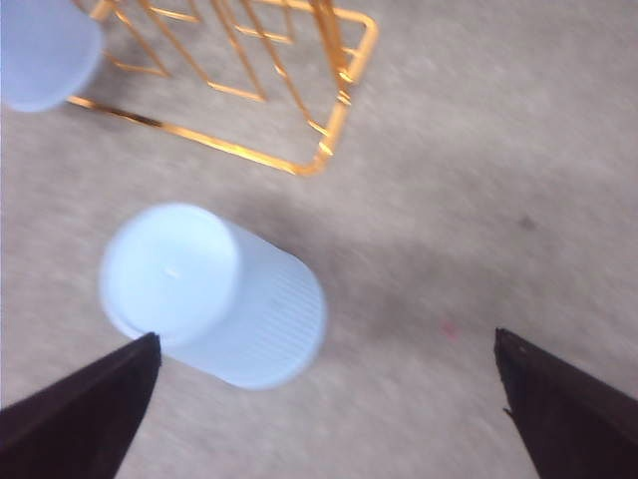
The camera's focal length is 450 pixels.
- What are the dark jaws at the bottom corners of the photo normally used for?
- Gripping and picking up objects.
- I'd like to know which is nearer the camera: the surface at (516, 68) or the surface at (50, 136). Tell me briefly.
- The surface at (516, 68) is closer to the camera.
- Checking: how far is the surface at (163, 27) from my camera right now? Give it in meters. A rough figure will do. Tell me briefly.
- I'd say 0.34 m.
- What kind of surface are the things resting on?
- A plain, rough grey surface, like concrete.
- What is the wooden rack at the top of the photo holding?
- The rack isn't wooden; it looks like gold-coloured metal wire.
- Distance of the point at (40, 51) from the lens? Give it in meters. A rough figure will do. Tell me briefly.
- The point at (40, 51) sits about 0.28 m away.
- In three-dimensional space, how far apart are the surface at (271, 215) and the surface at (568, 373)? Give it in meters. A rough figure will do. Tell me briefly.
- roughly 0.22 m
